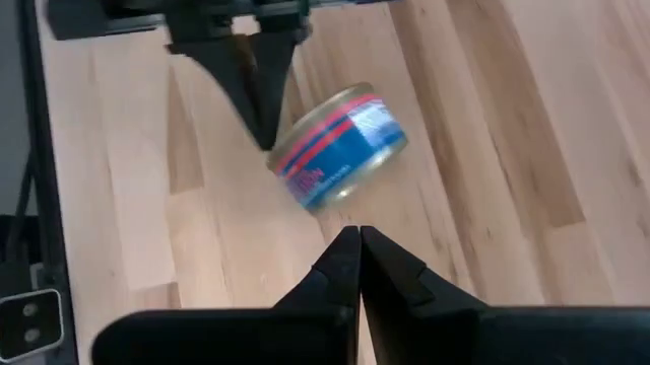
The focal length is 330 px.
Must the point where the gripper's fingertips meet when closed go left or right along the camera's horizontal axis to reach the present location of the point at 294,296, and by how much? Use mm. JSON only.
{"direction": "left", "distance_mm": 17}

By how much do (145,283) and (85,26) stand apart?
19.2 centimetres

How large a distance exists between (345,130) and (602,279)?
20.8 cm

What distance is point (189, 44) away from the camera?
165mm

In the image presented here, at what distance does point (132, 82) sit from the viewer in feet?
0.95

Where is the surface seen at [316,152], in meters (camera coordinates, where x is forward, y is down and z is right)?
(0.177, -0.016, -0.008)

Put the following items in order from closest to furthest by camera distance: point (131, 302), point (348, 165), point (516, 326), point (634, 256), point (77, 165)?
1. point (516, 326)
2. point (348, 165)
3. point (634, 256)
4. point (131, 302)
5. point (77, 165)

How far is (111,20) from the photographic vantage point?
0.16m

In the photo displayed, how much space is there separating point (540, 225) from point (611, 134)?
0.08 m

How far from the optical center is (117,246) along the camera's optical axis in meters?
0.27

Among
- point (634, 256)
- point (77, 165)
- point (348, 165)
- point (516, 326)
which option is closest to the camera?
point (516, 326)

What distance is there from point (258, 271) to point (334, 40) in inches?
7.76

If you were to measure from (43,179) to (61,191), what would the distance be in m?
0.02

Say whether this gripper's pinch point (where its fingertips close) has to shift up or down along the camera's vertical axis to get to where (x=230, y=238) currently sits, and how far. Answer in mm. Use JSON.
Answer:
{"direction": "down", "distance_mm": 26}

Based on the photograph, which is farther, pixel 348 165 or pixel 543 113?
pixel 543 113

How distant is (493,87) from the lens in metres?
0.25

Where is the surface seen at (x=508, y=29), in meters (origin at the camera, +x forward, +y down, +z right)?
(0.254, -0.119, 0.138)

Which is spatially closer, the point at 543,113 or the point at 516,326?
the point at 516,326

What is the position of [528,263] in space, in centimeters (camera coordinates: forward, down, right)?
(23.1, 5.7, 14.0)

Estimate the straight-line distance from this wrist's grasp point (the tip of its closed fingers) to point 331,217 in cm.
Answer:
14.4

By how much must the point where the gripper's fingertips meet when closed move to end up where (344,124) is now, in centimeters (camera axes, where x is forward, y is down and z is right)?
(6.6, -4.9, -0.3)

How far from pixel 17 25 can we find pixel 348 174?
370 mm

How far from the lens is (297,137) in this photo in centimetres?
17.8

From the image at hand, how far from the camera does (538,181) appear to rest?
237 millimetres

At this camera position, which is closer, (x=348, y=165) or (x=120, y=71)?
(x=348, y=165)

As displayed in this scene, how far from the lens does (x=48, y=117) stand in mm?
296

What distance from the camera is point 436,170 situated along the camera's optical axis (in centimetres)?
24.7
